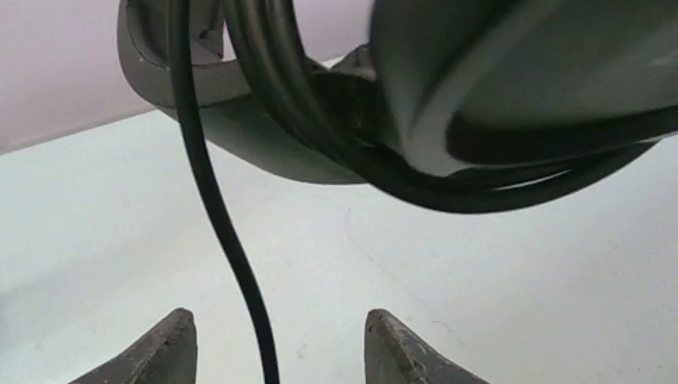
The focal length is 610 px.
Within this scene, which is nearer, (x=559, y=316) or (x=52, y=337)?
(x=52, y=337)

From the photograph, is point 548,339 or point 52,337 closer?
point 52,337

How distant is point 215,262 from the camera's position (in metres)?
0.48

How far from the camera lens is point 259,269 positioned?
47.5 cm

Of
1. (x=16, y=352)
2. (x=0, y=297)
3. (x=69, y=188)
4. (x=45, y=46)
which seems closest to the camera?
(x=16, y=352)

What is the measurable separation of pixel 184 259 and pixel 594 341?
316 millimetres

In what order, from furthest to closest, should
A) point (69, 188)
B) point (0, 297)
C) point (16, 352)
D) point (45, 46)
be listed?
point (45, 46)
point (69, 188)
point (0, 297)
point (16, 352)

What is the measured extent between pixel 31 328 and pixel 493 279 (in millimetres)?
355

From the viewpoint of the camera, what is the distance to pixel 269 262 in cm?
48.1

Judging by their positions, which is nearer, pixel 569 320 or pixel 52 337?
pixel 52 337

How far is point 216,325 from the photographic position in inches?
16.88

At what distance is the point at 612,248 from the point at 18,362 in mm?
475

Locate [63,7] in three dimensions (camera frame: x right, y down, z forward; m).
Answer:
(-0.277, -0.185, 0.599)

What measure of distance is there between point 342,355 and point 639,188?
345mm

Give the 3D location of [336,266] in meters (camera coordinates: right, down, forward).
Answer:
(-0.003, 0.061, 0.484)

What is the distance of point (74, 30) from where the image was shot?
2.027 ft

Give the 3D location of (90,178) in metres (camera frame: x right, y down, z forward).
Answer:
(-0.231, -0.013, 0.543)

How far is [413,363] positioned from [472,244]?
425 millimetres

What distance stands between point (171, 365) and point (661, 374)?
0.42m

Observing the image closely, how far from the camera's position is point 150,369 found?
0.10 metres

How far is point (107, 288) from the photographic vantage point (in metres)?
0.45

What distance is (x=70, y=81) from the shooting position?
644 mm

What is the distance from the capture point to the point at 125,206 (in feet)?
1.70
